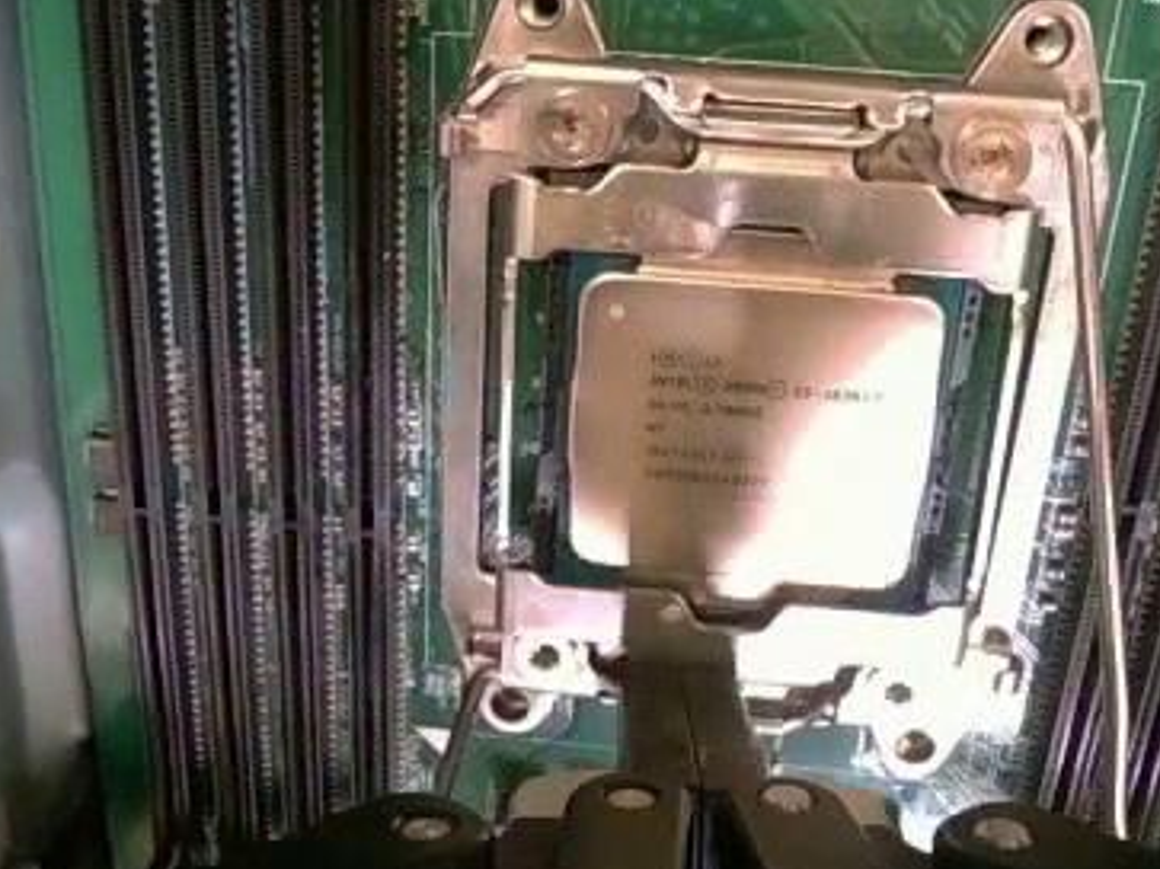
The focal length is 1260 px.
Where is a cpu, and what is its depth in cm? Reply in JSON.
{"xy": [765, 432], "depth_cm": 15.0}
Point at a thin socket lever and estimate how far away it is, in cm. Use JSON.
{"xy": [1110, 583], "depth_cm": 15.8}
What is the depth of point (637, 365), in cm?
14.8
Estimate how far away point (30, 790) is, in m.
0.18
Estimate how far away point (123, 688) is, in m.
0.18
